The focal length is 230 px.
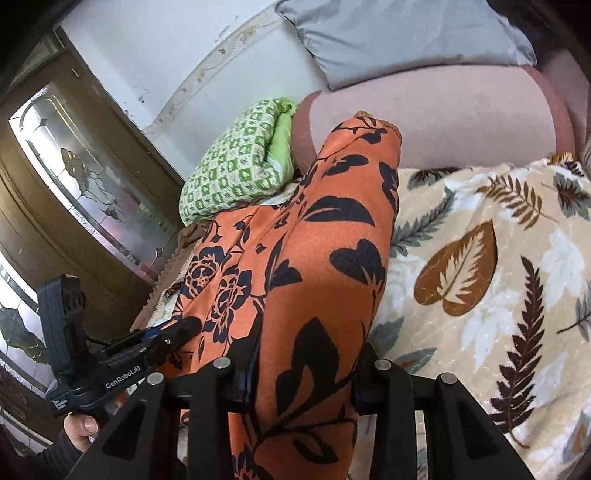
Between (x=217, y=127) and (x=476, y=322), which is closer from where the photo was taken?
(x=476, y=322)

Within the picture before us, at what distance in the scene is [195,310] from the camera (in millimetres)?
209

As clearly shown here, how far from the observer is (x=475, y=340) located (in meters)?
0.20

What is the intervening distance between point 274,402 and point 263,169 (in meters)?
0.59

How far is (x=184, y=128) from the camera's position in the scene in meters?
0.94

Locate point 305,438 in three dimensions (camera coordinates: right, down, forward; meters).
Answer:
(0.002, 0.064, 0.063)

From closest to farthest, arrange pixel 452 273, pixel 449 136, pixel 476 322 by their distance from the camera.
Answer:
pixel 476 322 < pixel 452 273 < pixel 449 136

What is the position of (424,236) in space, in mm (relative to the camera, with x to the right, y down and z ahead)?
(199, -38, 322)

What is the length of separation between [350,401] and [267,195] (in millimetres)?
593

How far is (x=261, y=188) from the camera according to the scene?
0.58 meters

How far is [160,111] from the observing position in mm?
861

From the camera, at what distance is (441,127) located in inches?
13.80

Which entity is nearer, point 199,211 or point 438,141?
point 438,141

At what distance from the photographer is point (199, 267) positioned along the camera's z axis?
0.23m

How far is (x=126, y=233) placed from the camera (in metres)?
0.92

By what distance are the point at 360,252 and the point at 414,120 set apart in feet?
1.56

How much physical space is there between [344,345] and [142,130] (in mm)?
1429

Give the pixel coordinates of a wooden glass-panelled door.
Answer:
(85, 177)
